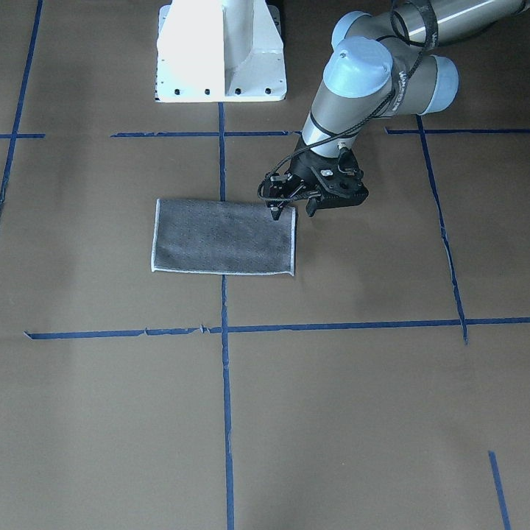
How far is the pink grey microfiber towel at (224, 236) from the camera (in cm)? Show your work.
Edge pixels: (153, 234), (295, 239)
Real size ≈ 24.9 cm
Apparent size = √((295 − 153)² + (239 − 234)²) = 142 px
Focal length ≈ 510 px
Depth = focal length × real size ÷ apparent size = 510 × 24.9 ÷ 142 = 89.4 cm
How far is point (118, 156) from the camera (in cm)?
96.3
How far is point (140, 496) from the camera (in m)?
0.728
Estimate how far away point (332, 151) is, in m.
0.714
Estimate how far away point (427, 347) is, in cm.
83.9
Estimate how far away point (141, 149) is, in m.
0.970
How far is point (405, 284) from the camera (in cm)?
88.1
